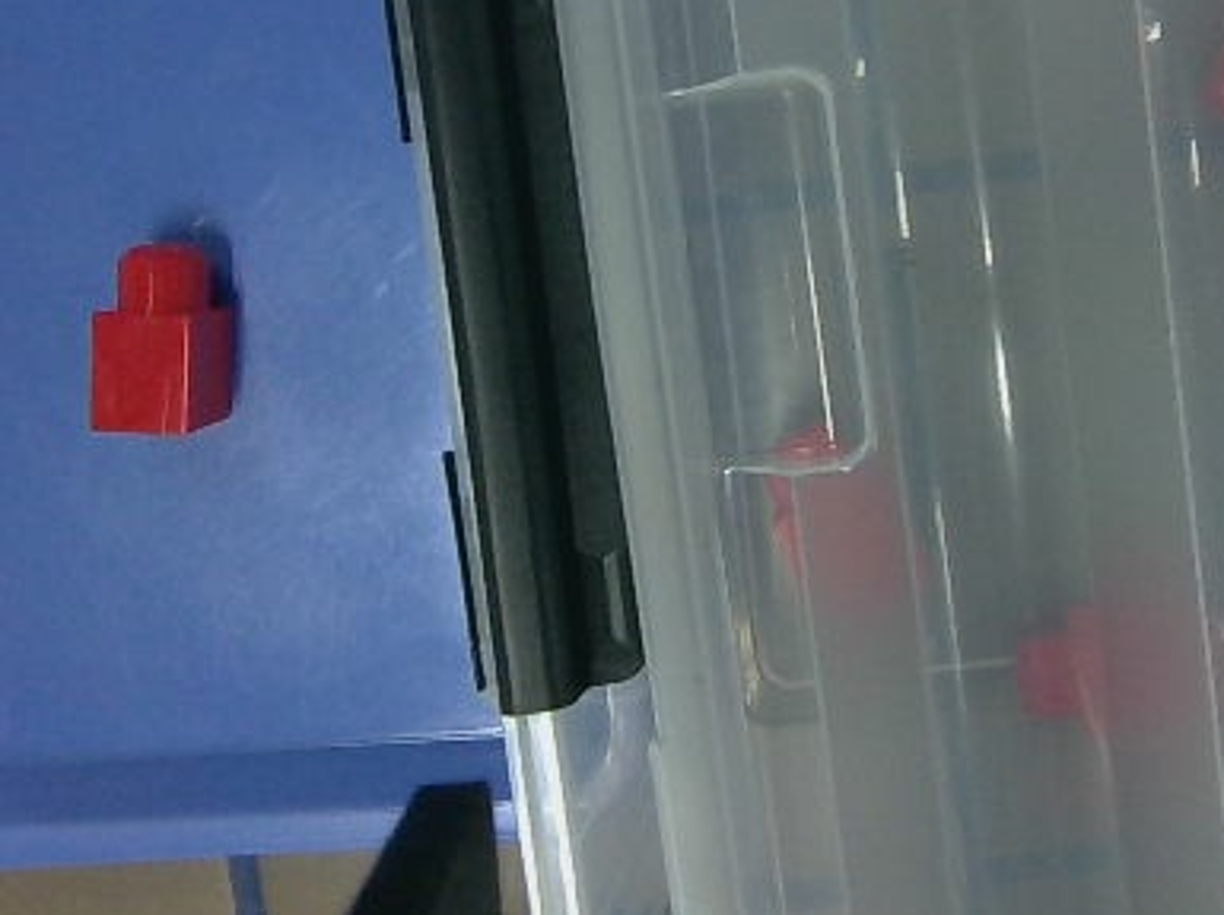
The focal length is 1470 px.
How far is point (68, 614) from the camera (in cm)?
48.3
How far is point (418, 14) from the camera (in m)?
0.294
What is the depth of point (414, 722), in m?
0.486
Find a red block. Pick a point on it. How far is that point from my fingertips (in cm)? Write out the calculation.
Where the fingertips would meet: pixel (936, 807), depth: about 16.0 cm
Red block: pixel (166, 338), depth: about 45.0 cm
Ahead = object depth - fingertip depth = 45.0 - 16.0 = 29.0 cm
Right of the fingertips: about -21.2 cm
Down from the fingertips: about -3.9 cm
Total distance = sqrt(ahead^2 + right^2 + down^2) = sqrt(29.0^2 + (-21.2)^2 + (-3.9)^2) = 36.1 cm
